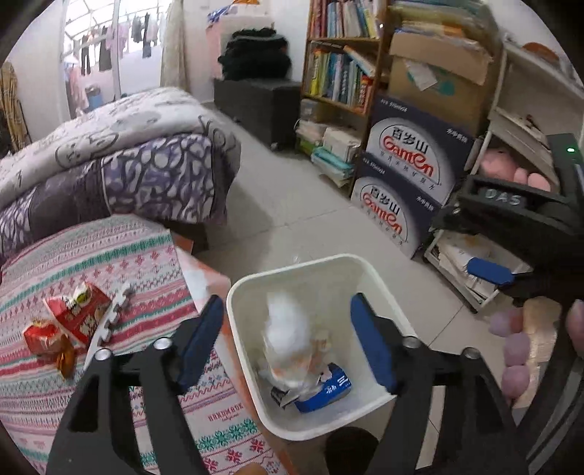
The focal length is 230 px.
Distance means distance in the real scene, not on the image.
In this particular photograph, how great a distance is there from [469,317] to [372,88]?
0.854 meters

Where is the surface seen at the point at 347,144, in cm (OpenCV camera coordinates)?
(23.3, -38.4, 80.0)

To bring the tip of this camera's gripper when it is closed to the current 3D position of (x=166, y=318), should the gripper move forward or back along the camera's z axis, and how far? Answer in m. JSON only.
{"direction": "forward", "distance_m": 0.114}

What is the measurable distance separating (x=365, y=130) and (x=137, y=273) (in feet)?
2.686

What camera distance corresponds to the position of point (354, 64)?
649mm

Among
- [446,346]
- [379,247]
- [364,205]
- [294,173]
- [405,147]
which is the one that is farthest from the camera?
[294,173]

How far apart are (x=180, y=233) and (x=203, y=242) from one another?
0.097m

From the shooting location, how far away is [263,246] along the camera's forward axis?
711mm

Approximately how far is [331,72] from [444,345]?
1146mm

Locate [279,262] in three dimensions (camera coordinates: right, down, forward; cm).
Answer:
(-2.6, 6.0, 66.8)

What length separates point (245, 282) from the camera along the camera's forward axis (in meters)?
0.299

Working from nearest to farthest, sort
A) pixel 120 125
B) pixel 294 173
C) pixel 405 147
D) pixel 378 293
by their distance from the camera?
pixel 378 293 < pixel 120 125 < pixel 405 147 < pixel 294 173

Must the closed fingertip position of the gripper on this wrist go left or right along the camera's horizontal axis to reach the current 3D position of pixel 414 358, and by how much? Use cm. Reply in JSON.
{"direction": "right", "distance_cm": 4.6}

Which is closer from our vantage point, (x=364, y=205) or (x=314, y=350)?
(x=314, y=350)

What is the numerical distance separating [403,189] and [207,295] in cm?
66.1

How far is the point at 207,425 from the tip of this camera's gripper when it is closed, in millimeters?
177

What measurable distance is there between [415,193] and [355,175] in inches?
11.03

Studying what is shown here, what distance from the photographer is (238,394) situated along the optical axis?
0.639 ft

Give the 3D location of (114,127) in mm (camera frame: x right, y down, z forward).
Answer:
(-464, -308, 408)

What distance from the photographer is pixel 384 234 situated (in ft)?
2.595

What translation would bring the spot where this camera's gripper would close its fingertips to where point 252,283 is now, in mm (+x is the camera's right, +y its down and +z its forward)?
(-49, 22, 175)

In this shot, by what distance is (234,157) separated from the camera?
61.7 cm

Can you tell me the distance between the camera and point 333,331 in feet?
1.500

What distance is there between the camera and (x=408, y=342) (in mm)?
72

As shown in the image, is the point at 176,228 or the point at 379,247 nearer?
the point at 176,228

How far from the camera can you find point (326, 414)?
1.160 feet
